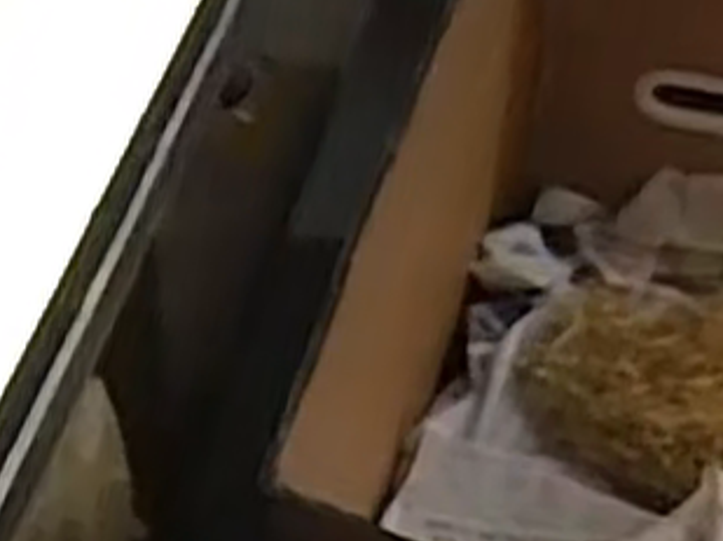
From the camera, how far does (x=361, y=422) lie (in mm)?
1400

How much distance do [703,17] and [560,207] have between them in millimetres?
204

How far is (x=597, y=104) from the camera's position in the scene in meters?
1.373

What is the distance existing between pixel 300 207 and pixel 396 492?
381mm

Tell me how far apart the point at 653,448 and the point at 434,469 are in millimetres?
148

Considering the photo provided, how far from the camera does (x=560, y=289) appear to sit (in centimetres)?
134.7

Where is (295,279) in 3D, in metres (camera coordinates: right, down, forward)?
(-0.056, 0.008, 1.464)

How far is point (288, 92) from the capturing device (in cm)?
140.3

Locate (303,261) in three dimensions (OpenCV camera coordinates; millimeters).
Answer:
(-52, -8, 1499)

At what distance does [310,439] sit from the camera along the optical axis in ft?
4.586

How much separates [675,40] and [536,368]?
0.930 ft

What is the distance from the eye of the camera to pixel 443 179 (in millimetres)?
1354

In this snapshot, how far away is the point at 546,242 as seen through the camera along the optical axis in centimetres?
139.2

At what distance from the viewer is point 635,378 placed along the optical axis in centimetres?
122.5

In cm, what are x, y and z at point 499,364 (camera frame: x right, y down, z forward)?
(10.0, 6.9, 126.7)

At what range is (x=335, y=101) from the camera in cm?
146.2
